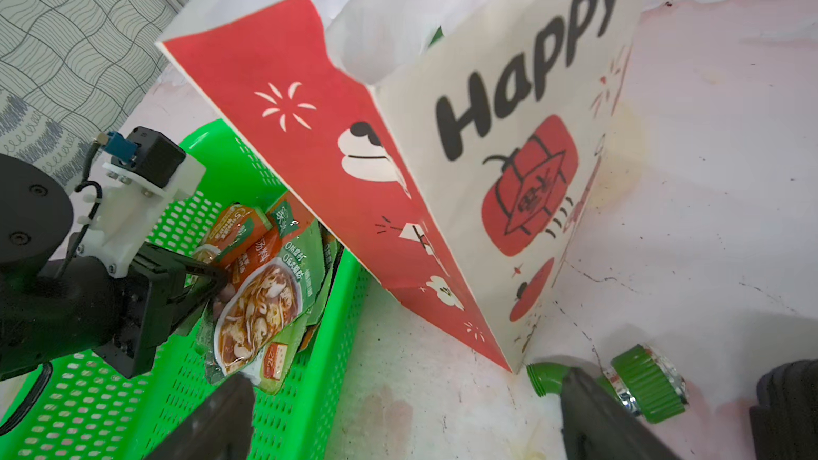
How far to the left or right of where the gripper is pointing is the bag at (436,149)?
Right 0.7 cm
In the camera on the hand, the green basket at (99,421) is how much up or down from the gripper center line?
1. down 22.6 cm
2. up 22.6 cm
1
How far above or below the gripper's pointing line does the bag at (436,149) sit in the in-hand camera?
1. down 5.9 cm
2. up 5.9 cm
2
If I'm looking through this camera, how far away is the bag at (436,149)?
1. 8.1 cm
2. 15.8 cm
1
